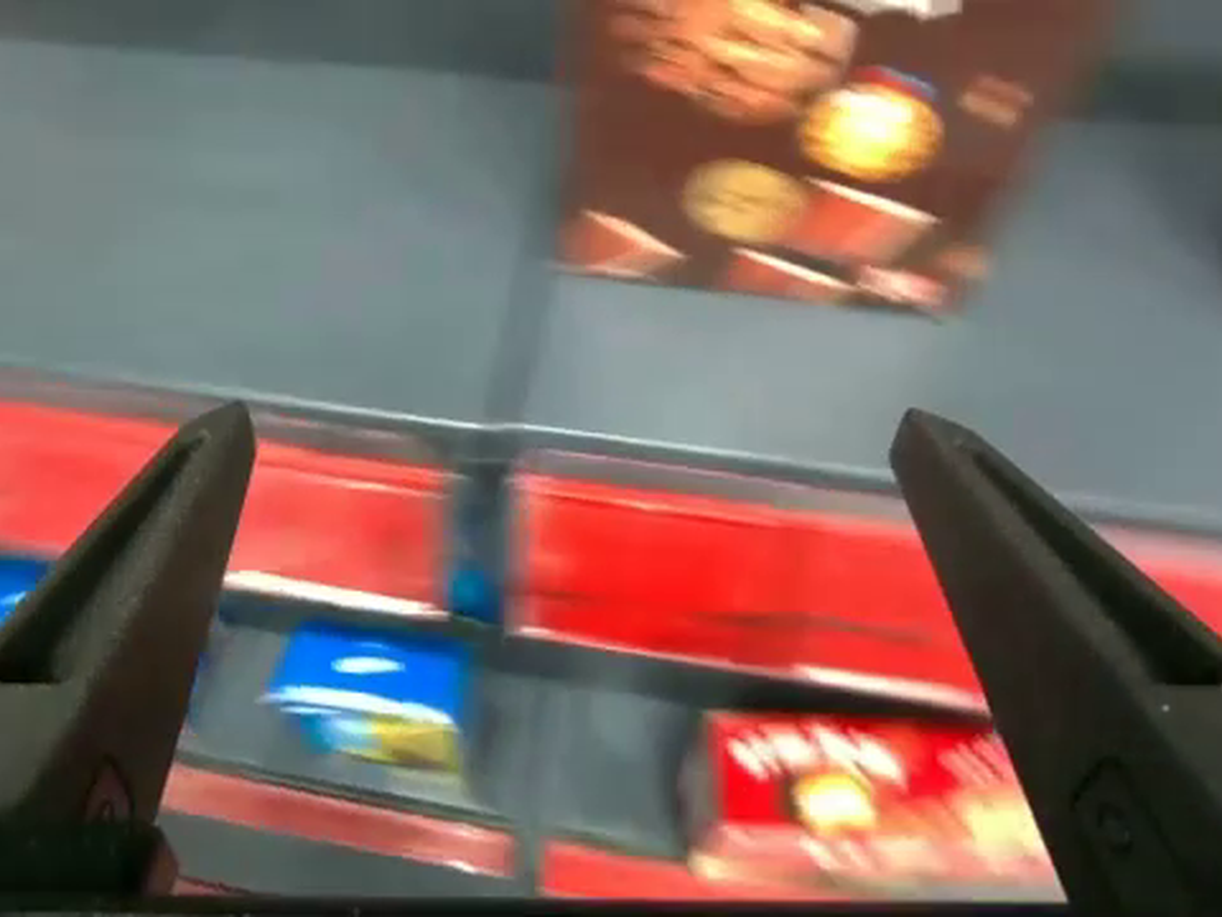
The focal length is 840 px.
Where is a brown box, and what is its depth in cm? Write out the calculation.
Location: (805, 128)
Edges: (574, 156), (1022, 156)
Apparent size = 1022 - 574 = 448 px
True size ~ 8.9 cm
Depth = focal length * true size / apparent size = 840 * 8.9 / 448 = 16.7 cm
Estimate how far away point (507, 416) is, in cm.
18.1
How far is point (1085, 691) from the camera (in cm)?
8.1
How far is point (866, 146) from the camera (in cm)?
16.6
